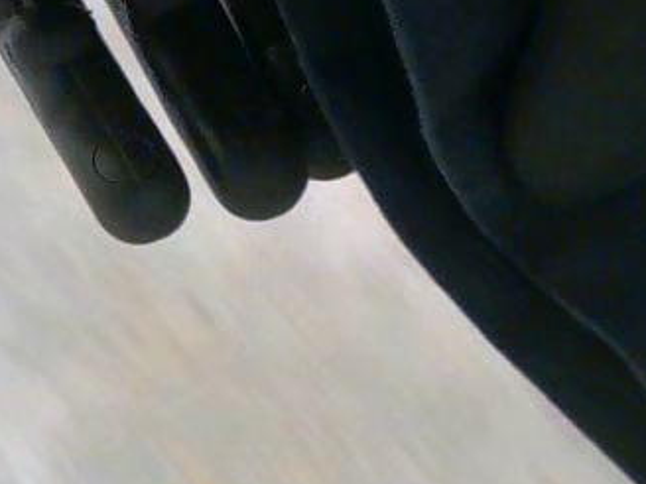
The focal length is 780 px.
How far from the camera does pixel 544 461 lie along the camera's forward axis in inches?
18.79

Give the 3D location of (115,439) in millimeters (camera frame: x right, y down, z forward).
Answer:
(-156, 149, 590)

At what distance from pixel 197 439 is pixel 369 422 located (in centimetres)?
13.0

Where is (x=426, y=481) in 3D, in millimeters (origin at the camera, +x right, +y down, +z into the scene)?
(67, 154, 498)

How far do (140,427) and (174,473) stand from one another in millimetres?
47

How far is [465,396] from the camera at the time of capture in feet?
1.664

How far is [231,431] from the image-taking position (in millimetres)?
558

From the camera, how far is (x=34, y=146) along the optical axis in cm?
72.7

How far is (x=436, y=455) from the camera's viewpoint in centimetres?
50.1

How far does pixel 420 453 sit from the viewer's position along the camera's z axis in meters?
0.505

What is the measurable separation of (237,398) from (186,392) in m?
0.043

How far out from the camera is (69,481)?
0.593 meters

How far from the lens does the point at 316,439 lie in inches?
21.00

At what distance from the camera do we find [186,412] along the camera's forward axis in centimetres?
57.7

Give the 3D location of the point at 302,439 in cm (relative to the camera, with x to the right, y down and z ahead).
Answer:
(-1.4, 13.7, 53.7)
